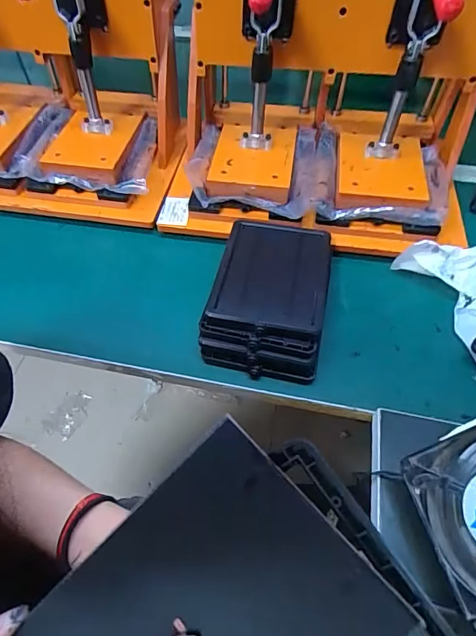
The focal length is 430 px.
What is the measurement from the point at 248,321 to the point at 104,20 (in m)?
0.420

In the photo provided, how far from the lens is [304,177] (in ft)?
1.779

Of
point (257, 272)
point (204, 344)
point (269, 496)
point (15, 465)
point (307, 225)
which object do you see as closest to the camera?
point (269, 496)

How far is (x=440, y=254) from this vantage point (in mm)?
507

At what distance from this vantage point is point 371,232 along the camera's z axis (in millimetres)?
540

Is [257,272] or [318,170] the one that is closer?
[257,272]

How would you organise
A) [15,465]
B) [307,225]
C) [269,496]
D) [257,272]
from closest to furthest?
[269,496] < [15,465] < [257,272] < [307,225]

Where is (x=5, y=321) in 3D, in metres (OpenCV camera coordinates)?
(-0.337, 0.005, 0.595)

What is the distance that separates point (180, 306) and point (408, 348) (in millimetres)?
296

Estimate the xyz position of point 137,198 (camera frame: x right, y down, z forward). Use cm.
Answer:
(-13.2, -15.5, 55.4)

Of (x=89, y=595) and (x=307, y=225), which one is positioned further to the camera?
(x=307, y=225)

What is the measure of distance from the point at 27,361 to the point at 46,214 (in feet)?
2.583

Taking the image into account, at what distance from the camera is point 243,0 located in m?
0.499

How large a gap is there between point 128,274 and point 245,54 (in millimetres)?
310

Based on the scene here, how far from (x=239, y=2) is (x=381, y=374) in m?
0.439

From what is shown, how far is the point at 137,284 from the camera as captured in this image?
0.594 meters

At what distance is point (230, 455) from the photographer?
0.581 ft

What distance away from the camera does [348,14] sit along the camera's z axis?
1.613 ft

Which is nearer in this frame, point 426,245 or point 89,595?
point 89,595

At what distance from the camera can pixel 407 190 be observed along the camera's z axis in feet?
1.734

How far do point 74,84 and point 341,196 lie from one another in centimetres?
44.2

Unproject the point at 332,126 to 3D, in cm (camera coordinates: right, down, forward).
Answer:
(12.9, -26.6, 61.7)

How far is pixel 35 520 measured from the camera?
1.020ft
